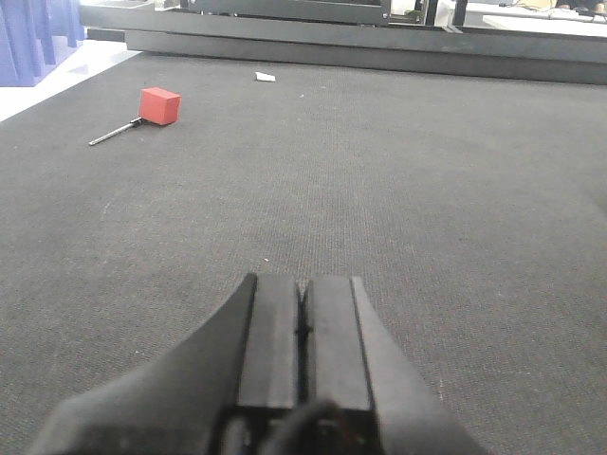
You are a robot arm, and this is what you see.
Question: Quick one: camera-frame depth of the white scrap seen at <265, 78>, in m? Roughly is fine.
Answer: 0.85 meters.

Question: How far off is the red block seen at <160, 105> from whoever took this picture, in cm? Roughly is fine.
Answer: 60 centimeters.

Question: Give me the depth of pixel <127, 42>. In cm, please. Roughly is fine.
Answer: 104 centimeters.

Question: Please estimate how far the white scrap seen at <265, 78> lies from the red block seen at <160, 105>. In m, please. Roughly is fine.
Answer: 0.29 meters.

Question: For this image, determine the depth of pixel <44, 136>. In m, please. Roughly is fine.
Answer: 0.56 meters.

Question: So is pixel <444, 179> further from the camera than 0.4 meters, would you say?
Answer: Yes.

